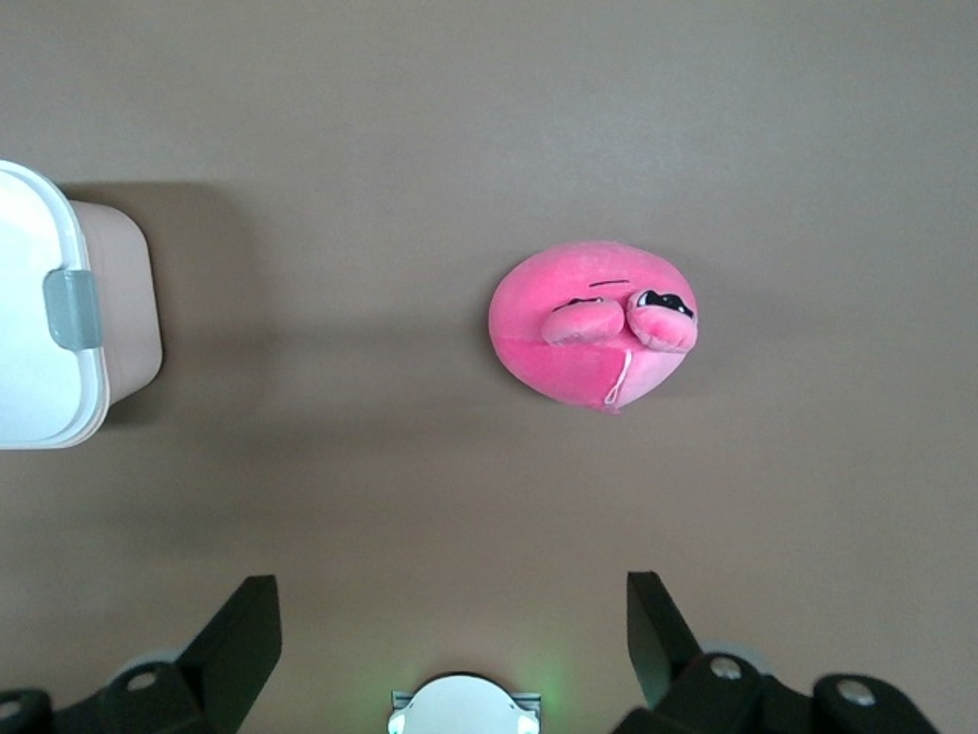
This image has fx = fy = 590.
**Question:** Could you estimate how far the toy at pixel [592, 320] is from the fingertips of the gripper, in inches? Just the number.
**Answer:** 11.5

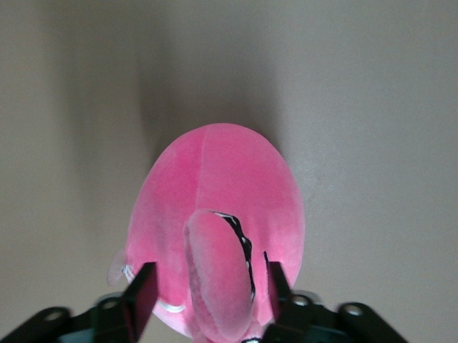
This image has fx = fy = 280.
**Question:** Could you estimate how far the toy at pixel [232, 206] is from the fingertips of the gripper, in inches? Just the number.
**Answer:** 1.6

